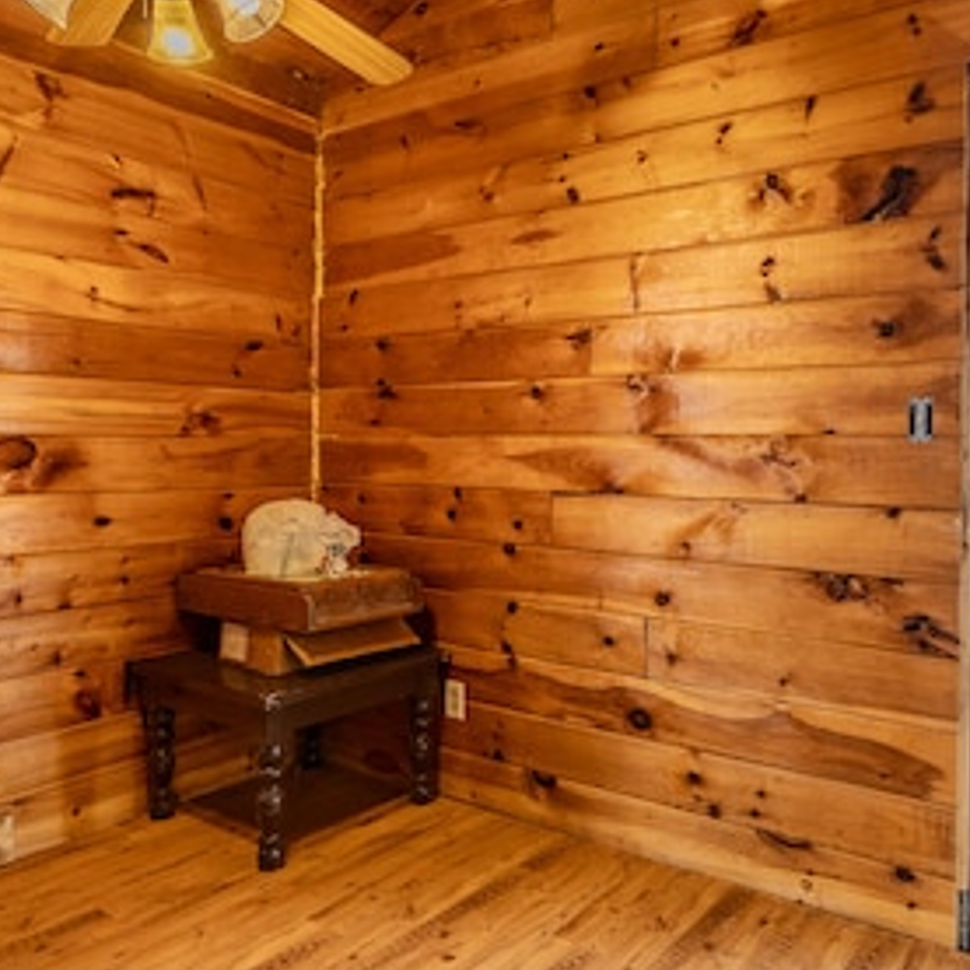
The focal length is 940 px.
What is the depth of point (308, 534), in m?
2.830
